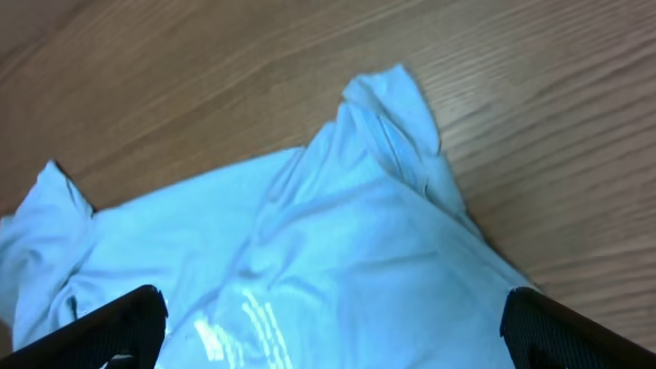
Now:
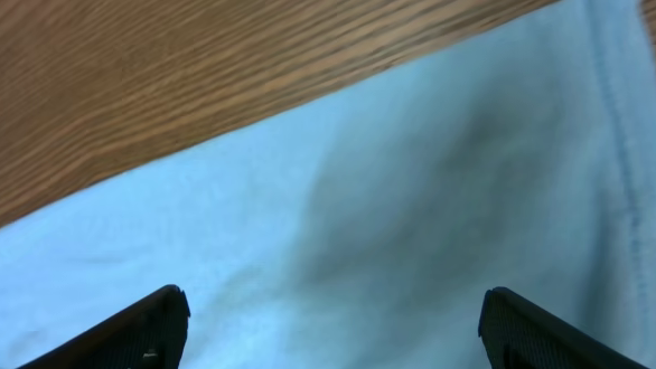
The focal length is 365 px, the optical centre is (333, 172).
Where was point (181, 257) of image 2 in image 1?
[333, 124]
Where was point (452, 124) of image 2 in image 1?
[524, 19]
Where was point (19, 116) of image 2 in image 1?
[217, 40]
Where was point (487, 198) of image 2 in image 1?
[546, 61]
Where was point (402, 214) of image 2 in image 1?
[491, 76]
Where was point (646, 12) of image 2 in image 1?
out of view
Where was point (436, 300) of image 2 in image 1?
[514, 130]
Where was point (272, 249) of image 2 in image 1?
[401, 110]
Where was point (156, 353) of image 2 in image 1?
on the gripper
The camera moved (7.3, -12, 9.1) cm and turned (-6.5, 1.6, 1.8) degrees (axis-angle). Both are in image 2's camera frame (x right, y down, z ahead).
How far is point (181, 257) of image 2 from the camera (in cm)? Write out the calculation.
Match in image 1: (333, 124)
Lens distortion: small
With the camera's turn undone = (333, 124) rotated by (6.5, -1.6, -1.8) degrees = (320, 81)
Shift in y = 81 - 257 = -176 px
Pixels from centre = 81 - 172 = -91 px
Depth = (focal length * move down - pixels from centre * move ahead) / shift = (365 * (-12) - (-91) * 9.1) / (-176) = (-4380 - (-828.1)) / (-176) = -3551.9 / (-176) = 20.2 cm
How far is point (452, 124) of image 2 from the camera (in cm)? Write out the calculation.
Match in image 1: (524, 19)
Lens distortion: small
With the camera's turn undone = (524, 19) rotated by (6.5, -1.6, -1.8) degrees = (516, -36)
Shift in y = -36 - 124 = -160 px
Pixels from centre = -36 - 172 = -208 px
Depth = (focal length * move down - pixels from centre * move ahead) / shift = (365 * (-12) - (-208) * 9.1) / (-160) = (-4380 - (-1892.8)) / (-160) = -2487.2 / (-160) = 15.5 cm
